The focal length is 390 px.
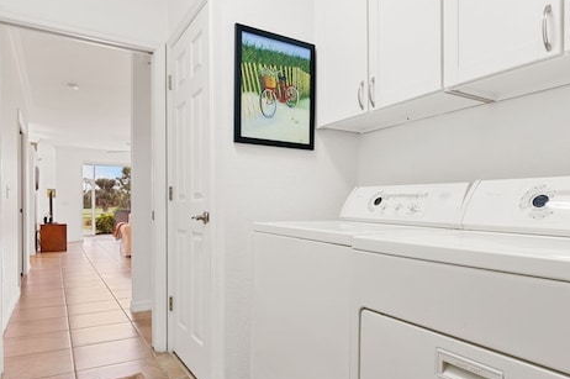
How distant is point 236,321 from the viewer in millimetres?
1875

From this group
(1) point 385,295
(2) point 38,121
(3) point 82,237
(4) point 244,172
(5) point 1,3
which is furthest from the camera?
(3) point 82,237

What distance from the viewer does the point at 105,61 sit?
14.1 ft

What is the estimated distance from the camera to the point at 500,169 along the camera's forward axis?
1.53m

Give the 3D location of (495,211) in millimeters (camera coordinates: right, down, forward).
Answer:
(733, 78, 1344)

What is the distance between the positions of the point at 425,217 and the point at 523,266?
88 centimetres

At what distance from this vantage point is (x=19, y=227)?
476 centimetres

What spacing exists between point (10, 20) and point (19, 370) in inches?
79.0

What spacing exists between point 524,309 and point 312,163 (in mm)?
1467

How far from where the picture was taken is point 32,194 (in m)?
6.83

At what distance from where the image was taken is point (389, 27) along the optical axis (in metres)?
1.67

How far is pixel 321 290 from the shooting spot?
128cm

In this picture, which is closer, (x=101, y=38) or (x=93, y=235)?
(x=101, y=38)

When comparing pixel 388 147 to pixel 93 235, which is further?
pixel 93 235

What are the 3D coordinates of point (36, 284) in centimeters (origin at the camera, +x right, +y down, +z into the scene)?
(-290, 111, 464)

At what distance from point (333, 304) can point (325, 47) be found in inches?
54.4

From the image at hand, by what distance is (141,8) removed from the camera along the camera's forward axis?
2623 millimetres

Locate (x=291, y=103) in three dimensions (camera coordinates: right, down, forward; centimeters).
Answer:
(4, -44, 203)

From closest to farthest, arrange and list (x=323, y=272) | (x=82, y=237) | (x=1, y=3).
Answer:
(x=323, y=272) → (x=1, y=3) → (x=82, y=237)

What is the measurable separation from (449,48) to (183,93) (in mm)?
1553

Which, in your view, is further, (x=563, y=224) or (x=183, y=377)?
(x=183, y=377)

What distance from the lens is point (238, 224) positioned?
188 centimetres

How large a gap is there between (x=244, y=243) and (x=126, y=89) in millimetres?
4321
